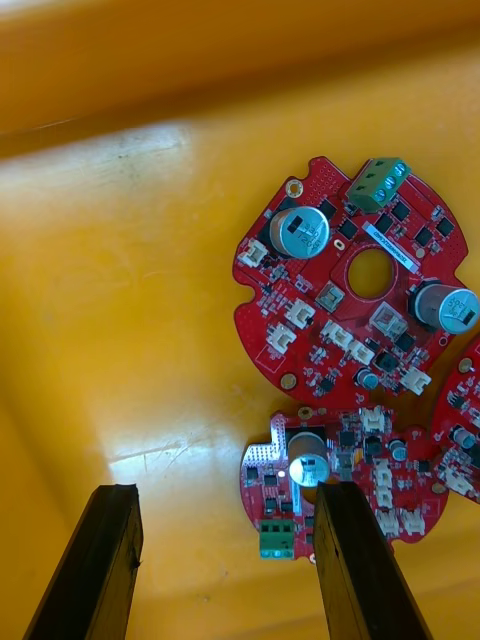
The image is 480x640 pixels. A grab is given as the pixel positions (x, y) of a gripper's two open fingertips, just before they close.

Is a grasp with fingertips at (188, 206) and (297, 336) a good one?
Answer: No

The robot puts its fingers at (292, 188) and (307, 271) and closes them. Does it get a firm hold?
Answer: Yes

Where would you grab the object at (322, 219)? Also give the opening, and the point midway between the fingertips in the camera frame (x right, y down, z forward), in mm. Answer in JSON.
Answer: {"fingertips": [[266, 178], [286, 291]], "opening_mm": 38, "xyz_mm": [15, -24, 131]}

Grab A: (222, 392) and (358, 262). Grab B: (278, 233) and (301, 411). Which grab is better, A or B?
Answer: A

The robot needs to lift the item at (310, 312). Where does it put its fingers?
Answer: [[260, 369], [321, 282]]

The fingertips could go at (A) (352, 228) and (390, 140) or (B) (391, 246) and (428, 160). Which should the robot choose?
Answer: A

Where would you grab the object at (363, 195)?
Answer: [[335, 156], [405, 211]]

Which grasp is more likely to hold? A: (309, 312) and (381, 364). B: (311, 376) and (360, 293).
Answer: B

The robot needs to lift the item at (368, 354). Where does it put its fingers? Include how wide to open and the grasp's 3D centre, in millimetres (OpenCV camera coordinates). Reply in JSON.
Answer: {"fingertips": [[321, 371], [368, 310]], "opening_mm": 29, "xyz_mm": [42, 11, 145]}

